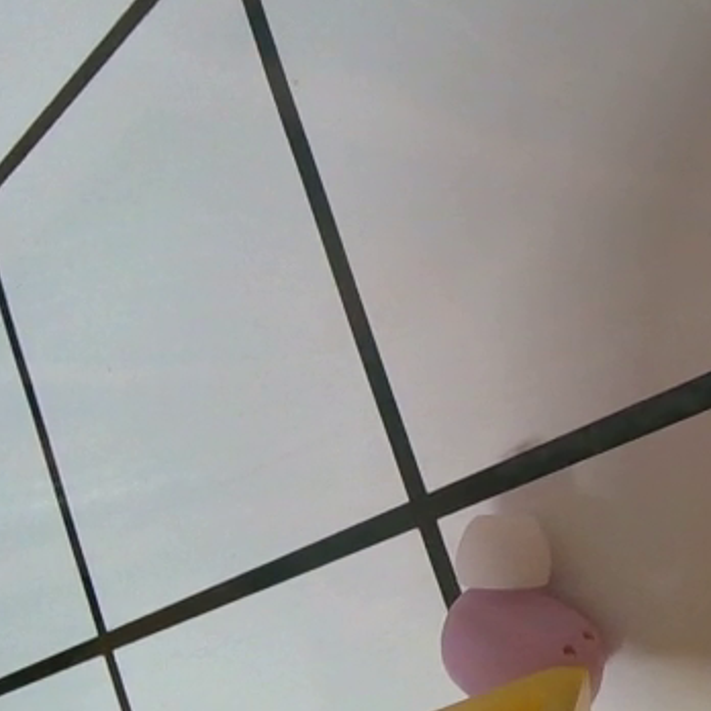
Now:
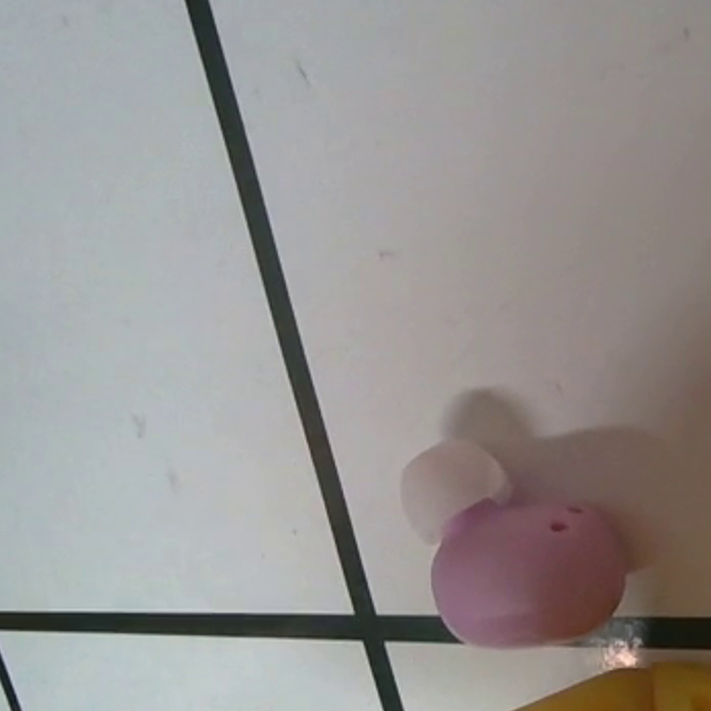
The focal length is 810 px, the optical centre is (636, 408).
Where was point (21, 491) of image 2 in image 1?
out of view
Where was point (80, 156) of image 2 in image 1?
out of view
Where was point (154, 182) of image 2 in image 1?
out of view
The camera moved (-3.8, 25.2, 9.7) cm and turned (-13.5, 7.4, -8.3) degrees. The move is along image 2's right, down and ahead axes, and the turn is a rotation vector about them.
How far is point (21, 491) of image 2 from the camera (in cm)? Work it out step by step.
Match in image 1: out of view, so can't triangulate
Estimated depth ≈ 13.8 cm
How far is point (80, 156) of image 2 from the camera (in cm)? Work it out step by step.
Match in image 1: out of view, so can't triangulate
Estimated depth ≈ 11.2 cm
